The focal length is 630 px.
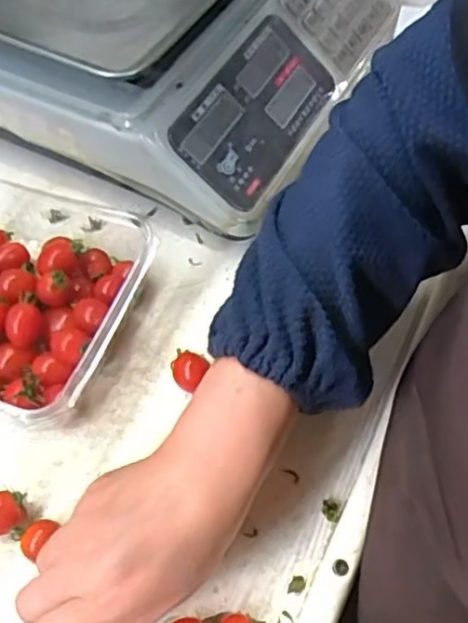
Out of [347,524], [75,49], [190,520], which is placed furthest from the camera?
[75,49]

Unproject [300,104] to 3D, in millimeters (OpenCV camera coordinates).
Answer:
(57, -173, 534)

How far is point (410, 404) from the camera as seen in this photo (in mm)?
375

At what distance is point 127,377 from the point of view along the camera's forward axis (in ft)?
1.492

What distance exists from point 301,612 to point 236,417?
12.8 centimetres

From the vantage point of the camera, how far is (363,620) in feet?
1.162

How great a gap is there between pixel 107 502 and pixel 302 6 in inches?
18.02

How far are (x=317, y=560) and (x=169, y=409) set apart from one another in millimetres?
141

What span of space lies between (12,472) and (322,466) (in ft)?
0.671

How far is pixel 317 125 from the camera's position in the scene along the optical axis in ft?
1.745

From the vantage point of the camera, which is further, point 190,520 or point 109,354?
point 109,354

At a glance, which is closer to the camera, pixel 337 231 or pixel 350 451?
pixel 337 231

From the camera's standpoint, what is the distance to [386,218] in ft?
1.107

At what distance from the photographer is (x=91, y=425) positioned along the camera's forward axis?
1.424 ft

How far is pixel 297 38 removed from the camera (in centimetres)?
55.4

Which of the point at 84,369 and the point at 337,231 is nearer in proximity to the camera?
the point at 337,231

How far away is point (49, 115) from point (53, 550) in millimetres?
313

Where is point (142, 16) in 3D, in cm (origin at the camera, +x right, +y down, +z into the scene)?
(-6.8, -22.0, 48.0)

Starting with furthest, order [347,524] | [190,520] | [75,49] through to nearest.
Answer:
[75,49]
[347,524]
[190,520]

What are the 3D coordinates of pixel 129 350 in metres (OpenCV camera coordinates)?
(-0.077, 0.029, 0.466)

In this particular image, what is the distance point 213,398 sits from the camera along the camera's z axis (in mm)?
350

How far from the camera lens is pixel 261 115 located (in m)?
0.514
